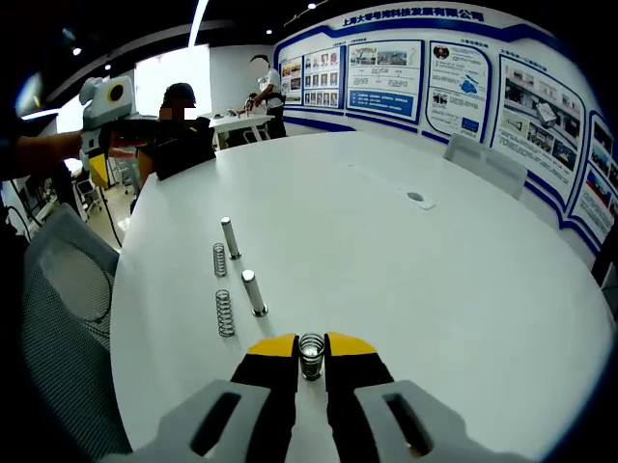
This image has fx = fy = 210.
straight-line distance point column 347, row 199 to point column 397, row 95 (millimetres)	2285
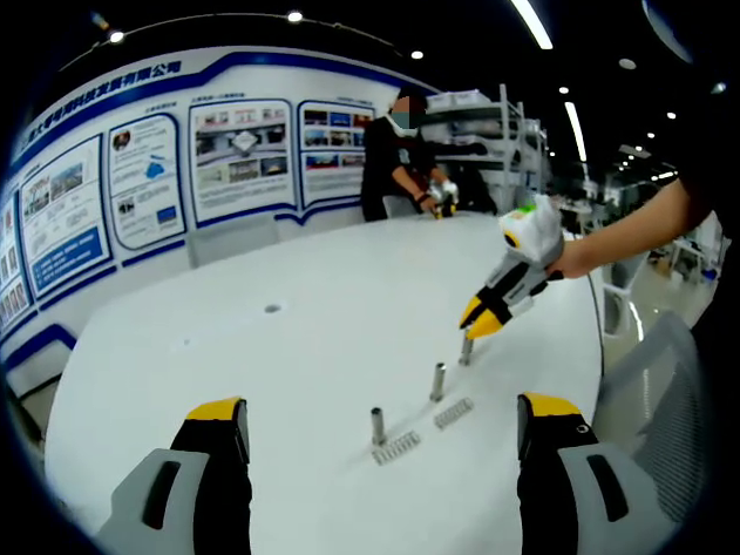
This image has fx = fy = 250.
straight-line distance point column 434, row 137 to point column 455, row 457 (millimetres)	3688
